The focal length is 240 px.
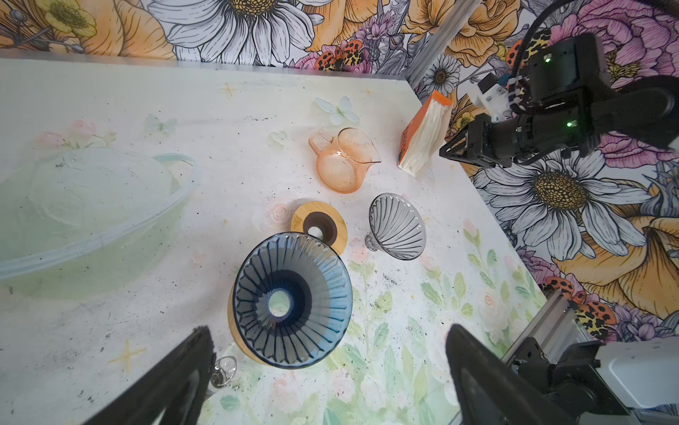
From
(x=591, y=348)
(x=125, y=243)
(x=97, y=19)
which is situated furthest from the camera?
(x=97, y=19)

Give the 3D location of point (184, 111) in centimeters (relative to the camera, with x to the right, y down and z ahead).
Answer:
(-25.9, -15.2, 42.1)

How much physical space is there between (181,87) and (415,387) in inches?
24.52

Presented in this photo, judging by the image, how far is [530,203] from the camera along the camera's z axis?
0.643 m

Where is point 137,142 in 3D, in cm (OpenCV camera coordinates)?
(-29.7, -8.8, 36.5)

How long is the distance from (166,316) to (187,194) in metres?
0.158

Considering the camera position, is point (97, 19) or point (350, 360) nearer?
point (350, 360)

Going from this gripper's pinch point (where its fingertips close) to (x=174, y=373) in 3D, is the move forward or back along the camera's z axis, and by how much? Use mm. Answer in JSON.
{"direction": "back", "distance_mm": 23}

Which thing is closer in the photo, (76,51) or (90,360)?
(90,360)

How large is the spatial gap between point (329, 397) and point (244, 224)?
25.8cm

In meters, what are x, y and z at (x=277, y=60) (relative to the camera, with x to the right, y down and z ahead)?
(-0.131, -0.327, 0.583)

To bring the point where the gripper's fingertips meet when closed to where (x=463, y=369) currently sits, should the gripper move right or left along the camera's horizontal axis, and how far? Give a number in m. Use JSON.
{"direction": "right", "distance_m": 0.048}

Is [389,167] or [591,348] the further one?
[389,167]

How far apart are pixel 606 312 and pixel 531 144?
532mm

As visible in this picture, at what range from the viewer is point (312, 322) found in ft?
0.731

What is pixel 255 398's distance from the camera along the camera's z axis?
0.290 meters

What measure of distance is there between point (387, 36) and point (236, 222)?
0.620 m

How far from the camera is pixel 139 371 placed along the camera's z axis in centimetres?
26.1

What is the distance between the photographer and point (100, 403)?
0.789ft

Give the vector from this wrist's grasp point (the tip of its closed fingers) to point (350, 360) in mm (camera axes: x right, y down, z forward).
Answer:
(29, 163, 257)

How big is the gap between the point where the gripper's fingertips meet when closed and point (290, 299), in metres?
0.166

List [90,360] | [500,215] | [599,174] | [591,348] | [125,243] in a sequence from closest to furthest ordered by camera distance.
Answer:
[90,360]
[125,243]
[591,348]
[599,174]
[500,215]

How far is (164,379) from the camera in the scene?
6.7cm

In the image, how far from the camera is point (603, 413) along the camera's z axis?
1.105ft

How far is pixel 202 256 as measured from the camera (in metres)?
0.333

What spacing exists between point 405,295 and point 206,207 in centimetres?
36.6

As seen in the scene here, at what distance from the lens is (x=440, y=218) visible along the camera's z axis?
1.852 ft
